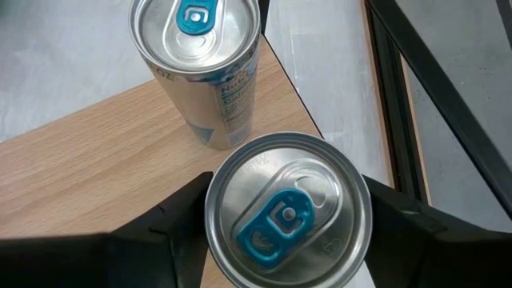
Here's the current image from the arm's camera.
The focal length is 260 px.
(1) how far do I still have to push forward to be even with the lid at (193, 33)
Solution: 0.017 metres.
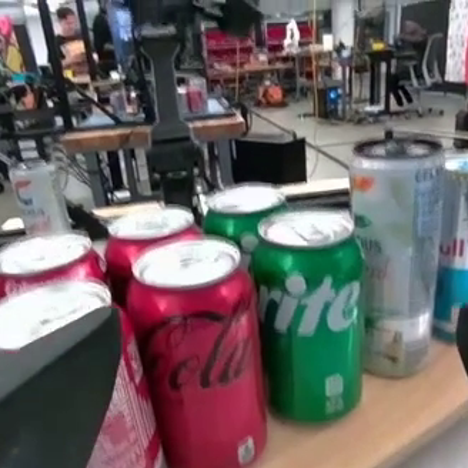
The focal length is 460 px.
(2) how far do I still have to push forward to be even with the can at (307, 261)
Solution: 0.134 metres.
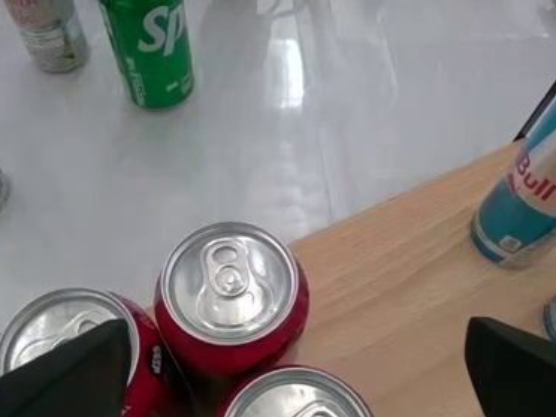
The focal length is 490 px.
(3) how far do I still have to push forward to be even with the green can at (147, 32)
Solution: 0.315 metres.
